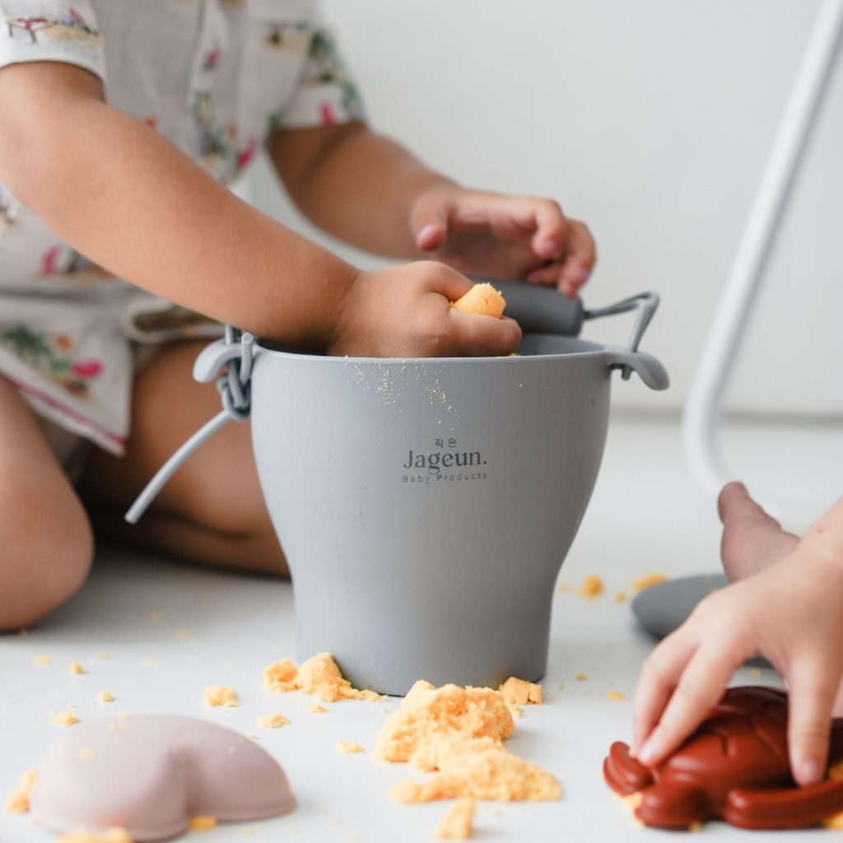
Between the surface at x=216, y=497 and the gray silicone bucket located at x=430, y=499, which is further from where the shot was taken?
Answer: the surface at x=216, y=497
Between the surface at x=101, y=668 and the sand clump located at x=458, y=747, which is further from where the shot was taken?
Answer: the surface at x=101, y=668
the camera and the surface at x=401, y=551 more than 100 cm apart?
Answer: no
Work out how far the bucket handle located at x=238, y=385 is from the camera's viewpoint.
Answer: 64 cm
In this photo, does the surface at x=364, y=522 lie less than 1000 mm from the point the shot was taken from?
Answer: yes
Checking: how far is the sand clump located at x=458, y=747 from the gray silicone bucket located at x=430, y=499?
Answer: 9 cm
